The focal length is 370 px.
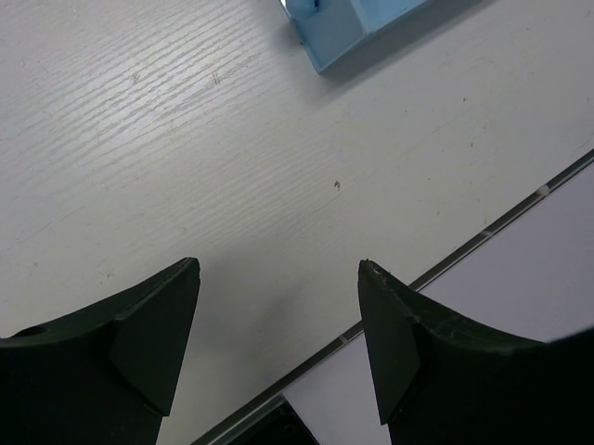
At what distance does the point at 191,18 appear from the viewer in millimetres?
224

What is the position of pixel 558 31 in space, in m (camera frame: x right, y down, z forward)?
(0.217, -0.157, 0.291)

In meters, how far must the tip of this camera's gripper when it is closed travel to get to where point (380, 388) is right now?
0.06

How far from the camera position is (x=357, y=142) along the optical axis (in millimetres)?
261

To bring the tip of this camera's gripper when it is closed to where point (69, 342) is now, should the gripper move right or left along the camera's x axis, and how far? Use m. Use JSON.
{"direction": "left", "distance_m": 0.035}

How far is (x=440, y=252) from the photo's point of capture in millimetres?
292

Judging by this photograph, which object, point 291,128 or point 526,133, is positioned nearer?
point 291,128

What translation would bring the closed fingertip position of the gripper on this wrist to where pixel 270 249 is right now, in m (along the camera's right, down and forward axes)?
(-0.008, 0.000, 0.107)

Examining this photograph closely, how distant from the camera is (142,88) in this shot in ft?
0.73

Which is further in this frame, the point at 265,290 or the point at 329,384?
the point at 329,384

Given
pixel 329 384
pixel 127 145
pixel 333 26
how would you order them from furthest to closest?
pixel 329 384 > pixel 127 145 > pixel 333 26

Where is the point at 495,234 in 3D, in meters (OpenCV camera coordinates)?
(0.171, 0.007, 0.301)

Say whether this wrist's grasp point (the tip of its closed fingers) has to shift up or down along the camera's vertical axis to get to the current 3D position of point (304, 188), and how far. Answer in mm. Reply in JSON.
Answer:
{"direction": "up", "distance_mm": 43}

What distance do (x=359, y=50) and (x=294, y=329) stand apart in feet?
0.67

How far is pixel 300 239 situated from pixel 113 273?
0.411 ft

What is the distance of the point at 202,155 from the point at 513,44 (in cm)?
25.6

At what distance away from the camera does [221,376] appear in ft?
0.85

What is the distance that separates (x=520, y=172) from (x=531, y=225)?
0.05 metres

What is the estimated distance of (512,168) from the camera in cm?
29.8

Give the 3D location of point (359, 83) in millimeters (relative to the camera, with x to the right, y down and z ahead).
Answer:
(49, -100, 256)

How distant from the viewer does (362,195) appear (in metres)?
0.27

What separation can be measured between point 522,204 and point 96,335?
33.4 cm

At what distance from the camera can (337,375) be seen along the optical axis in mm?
280

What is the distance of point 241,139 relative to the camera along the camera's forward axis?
0.791 feet

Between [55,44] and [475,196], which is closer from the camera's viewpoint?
[55,44]

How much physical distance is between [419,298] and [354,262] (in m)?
0.17

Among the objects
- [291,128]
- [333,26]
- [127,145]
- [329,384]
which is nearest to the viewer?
[333,26]
